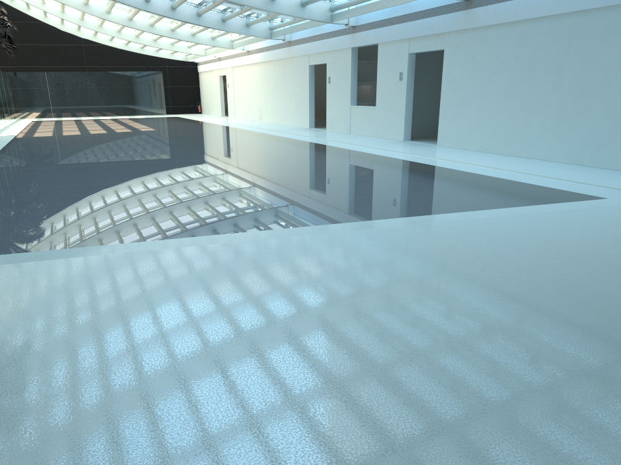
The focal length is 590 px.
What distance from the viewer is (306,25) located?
21785mm

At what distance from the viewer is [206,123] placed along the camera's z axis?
1207 inches

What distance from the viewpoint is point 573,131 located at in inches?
469

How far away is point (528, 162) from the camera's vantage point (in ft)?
40.3

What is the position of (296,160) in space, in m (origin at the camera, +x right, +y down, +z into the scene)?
(-0.32, -1.57, 13.74)

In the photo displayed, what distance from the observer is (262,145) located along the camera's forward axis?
1752 centimetres

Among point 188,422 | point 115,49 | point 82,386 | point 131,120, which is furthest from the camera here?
point 115,49

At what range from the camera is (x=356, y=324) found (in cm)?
373

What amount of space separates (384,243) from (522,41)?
9057 mm

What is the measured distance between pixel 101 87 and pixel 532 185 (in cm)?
3522

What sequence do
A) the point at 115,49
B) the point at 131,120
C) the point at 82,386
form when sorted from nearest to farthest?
the point at 82,386, the point at 131,120, the point at 115,49

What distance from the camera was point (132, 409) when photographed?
2.67 m

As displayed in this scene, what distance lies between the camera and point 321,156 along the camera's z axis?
47.2 ft

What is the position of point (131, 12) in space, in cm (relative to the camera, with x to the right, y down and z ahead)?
(-814, -977, 2903)

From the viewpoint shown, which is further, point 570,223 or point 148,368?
point 570,223

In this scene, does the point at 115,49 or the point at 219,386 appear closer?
the point at 219,386

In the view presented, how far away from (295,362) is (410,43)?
15.4m

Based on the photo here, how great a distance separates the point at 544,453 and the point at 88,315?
298 centimetres

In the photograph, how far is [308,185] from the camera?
32.6ft

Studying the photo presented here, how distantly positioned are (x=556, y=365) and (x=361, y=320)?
1213 millimetres

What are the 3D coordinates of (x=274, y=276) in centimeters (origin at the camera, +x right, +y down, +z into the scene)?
(-29, 35, 479)

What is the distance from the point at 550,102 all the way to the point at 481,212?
236 inches

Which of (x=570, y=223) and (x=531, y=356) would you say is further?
(x=570, y=223)
